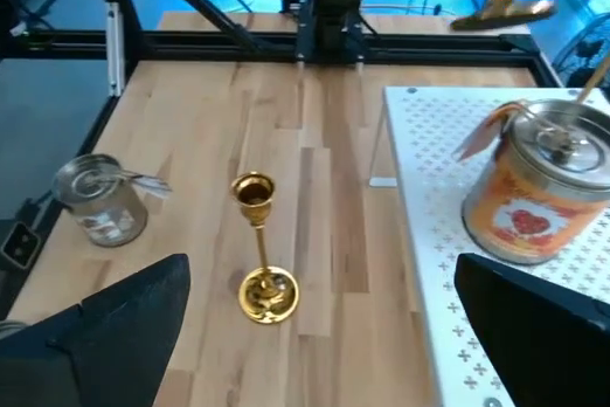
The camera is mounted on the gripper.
Q: Judging by the image, which way, down or up, should the gold holder @ x=268, y=290 go to reach the tin @ x=556, y=174?
Options: up | down
A: up
Q: Quick one: the tin @ x=556, y=174 narrower than 10 cm?
Options: No | Yes
A: Yes
Q: To reach the tin @ x=556, y=174, which is stationary, would the gold holder @ x=268, y=290 move closer to the camera or farther from the camera?
Options: closer | farther
A: closer
Q: Which direction, right or left, gets the tin @ x=556, y=174 over to the gold holder @ x=268, y=290?
Options: right | left
A: left
